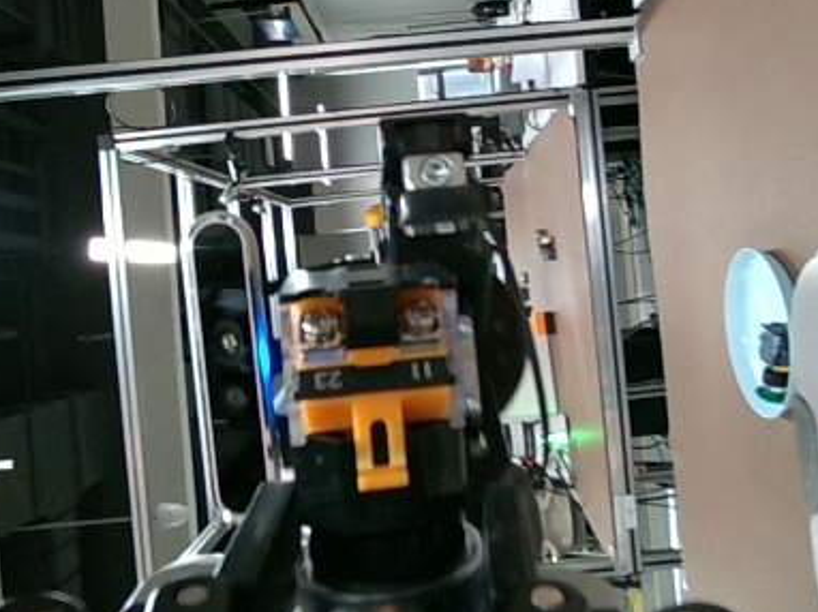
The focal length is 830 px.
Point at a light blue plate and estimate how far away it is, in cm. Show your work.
Location: (756, 302)
Edges: (756, 413), (759, 251)
Size in the image = sqrt((759 - 756)**2 + (413 - 251)**2) = 162 px
True size ~ 18.0 cm
Distance from the camera = focal length * true size / size in the image = 830 * 18.0 / 162 = 92.2 cm
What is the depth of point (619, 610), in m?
0.118
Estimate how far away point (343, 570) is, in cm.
14.1
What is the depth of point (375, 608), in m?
0.137
